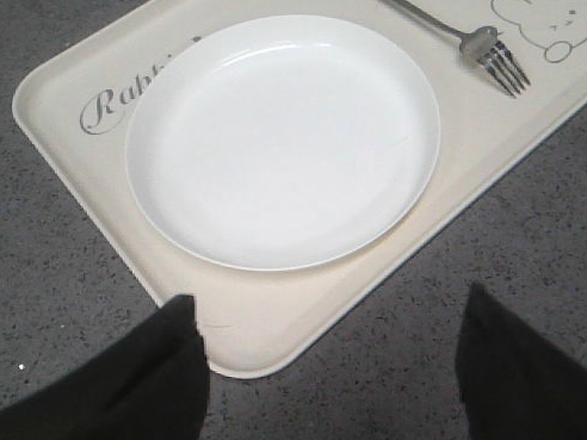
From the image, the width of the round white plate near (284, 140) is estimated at 18.3 centimetres.
